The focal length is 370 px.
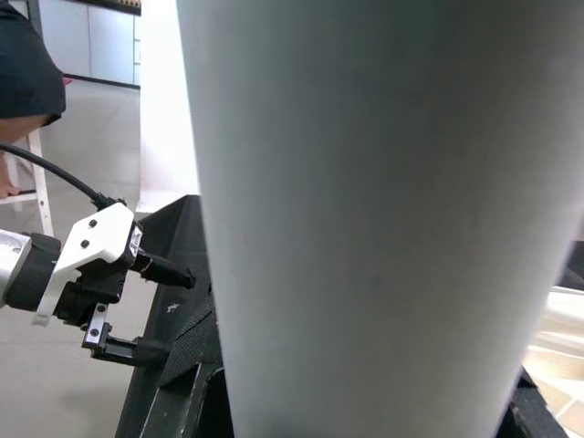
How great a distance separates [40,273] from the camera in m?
0.249

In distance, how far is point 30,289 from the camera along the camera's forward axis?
247 millimetres

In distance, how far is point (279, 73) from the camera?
4.4 cm

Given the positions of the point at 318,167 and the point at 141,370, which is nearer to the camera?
the point at 318,167

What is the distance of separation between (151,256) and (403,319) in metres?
0.314

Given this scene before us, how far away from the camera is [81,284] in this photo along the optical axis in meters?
0.248

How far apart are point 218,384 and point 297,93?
51 mm

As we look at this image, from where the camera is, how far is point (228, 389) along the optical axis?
65 millimetres

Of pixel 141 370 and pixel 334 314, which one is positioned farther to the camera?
pixel 141 370

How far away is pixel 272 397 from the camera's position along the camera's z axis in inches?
2.38

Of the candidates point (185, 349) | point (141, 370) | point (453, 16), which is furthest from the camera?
point (141, 370)

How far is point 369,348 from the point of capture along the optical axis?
0.054 meters

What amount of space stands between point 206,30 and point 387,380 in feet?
0.180

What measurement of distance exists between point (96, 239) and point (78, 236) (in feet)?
0.063

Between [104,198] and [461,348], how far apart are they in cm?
26.6

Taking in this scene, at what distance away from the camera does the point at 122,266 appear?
0.245m

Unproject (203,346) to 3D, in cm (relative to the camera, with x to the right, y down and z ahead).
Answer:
(-1.6, 2.4, 6.8)

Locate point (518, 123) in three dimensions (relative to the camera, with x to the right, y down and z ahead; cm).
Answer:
(2.6, -1.0, 4.2)

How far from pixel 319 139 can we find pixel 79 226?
0.260m

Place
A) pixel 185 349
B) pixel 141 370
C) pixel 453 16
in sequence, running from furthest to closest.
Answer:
pixel 141 370 > pixel 185 349 > pixel 453 16

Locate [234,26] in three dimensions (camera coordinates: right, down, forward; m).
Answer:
(-0.007, -0.022, 0.044)

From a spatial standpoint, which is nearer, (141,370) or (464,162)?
(464,162)

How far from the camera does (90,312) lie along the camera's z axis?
0.860 ft
